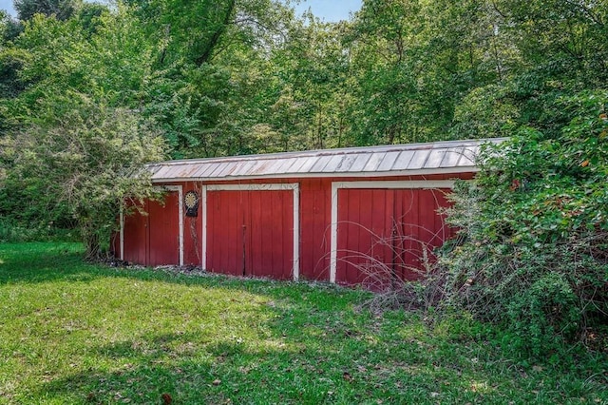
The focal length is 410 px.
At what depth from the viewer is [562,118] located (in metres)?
8.36

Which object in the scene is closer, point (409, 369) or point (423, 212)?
point (409, 369)

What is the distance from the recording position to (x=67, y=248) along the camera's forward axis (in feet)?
38.4

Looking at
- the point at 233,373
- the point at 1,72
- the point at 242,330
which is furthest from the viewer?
the point at 1,72

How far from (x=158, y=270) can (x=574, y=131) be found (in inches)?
275

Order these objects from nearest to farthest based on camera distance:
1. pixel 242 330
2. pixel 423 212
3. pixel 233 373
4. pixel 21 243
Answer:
pixel 233 373
pixel 242 330
pixel 423 212
pixel 21 243

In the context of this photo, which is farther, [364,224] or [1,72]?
[1,72]

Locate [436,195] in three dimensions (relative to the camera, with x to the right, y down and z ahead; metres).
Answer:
(1.81, -0.10, 5.62)

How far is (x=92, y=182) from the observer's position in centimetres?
770

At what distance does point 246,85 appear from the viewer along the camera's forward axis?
14578 mm

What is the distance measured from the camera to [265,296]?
558cm

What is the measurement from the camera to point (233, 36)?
54.2 ft

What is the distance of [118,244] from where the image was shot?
31.1ft

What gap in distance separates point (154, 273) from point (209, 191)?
5.88ft

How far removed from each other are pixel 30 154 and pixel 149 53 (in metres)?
6.65

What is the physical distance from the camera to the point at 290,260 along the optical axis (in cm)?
691

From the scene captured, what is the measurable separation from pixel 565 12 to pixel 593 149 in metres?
6.87

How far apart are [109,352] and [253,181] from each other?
4174 mm

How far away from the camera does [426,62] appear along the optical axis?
12.4 metres

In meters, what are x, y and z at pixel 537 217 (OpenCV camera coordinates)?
(1.92, 0.12, 3.38)

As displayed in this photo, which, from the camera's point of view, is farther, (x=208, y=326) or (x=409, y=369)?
(x=208, y=326)

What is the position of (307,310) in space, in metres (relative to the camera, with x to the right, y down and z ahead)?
(0.04, 1.26, 4.80)

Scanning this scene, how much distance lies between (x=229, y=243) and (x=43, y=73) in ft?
39.7
